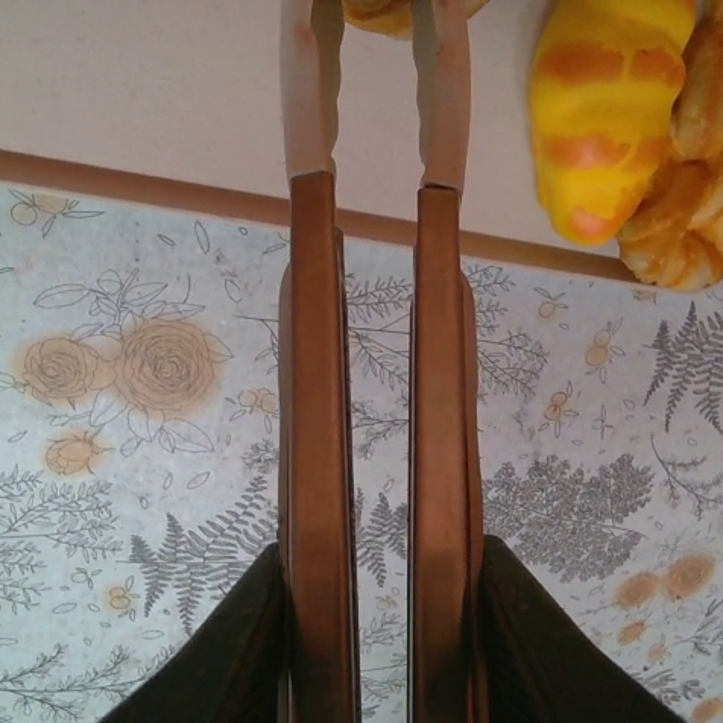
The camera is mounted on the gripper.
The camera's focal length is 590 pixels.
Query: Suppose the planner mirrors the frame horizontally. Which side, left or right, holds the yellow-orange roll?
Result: left
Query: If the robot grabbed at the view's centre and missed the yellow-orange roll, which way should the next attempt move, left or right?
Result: right
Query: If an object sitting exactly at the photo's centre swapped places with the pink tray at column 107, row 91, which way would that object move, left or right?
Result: left
